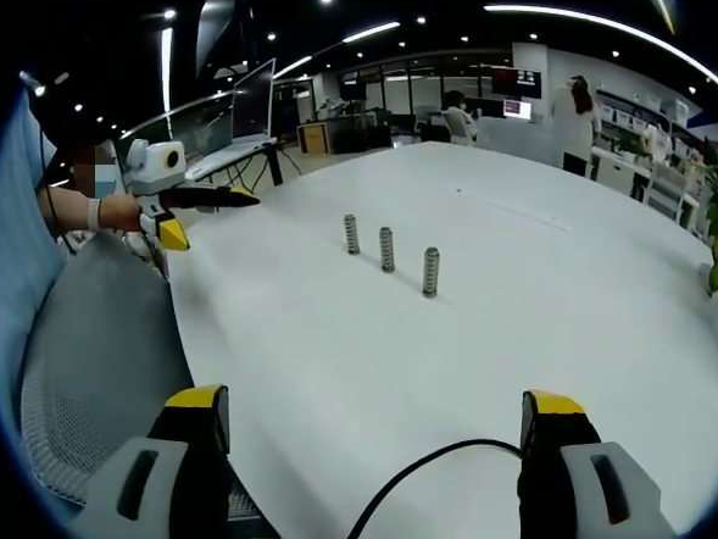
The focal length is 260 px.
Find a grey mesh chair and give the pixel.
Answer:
(90, 349)

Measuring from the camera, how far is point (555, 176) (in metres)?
0.64

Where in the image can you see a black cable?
(391, 482)

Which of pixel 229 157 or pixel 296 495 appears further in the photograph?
pixel 229 157

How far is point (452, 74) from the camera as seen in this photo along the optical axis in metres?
3.89

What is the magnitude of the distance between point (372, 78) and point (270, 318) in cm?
606.2

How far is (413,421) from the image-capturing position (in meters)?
0.17

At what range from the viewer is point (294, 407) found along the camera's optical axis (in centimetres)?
18.9

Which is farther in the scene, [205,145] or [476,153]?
[205,145]

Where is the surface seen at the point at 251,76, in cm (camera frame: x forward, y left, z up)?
(57.3, 33.2, 59.1)

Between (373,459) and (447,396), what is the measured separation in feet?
0.25

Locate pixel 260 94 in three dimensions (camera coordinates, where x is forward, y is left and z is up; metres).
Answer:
(0.561, 0.279, 0.489)

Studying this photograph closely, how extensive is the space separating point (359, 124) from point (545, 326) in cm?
514.5

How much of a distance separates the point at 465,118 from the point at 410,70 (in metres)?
3.40

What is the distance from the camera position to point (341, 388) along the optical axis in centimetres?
20.1

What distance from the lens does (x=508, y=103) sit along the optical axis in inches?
93.13

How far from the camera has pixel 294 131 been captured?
5.05 m

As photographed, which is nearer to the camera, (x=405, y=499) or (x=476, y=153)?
(x=405, y=499)

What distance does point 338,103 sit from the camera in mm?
4518
